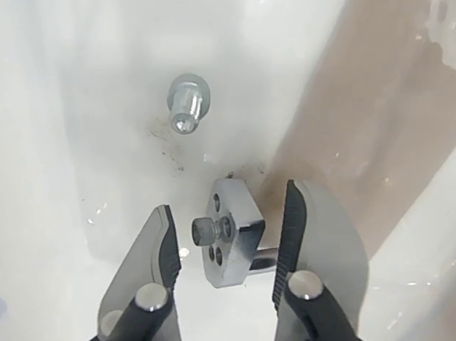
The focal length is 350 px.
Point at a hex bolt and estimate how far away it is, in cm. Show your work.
Location: (187, 97)
Endpoints: (188, 73), (188, 133)
Size in the image = 133 - 73 = 60 px
Real size ~ 1.8 cm
Distance = focal length * real size / size in the image = 350 * 1.8 / 60 = 10.5 cm
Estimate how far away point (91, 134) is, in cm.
11.5
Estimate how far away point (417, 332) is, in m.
0.199
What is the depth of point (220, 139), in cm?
12.0
